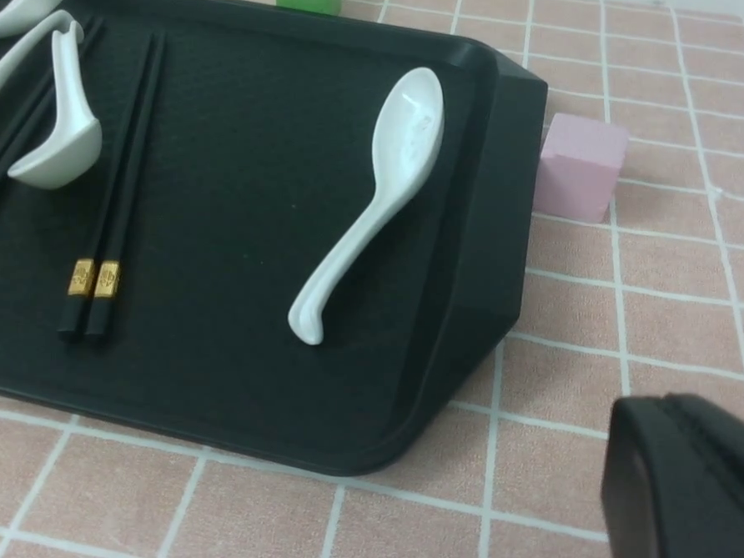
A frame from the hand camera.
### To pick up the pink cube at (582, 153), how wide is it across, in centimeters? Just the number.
3.6

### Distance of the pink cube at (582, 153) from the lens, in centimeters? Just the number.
34.9

